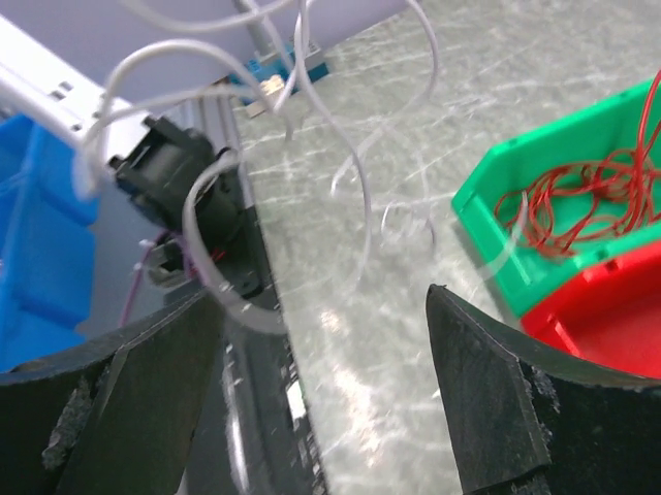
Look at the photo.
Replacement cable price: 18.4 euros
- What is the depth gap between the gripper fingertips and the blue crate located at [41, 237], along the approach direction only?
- 210 millimeters
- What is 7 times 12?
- 84
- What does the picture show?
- A gripper with two black fingers is over a shiny grey surface, with loose white cables in front of it and coloured bins on either side, one holding red cords.
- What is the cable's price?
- 18.4 euros
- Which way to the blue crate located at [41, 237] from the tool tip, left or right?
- left
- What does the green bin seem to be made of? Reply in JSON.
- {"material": "plastic"}
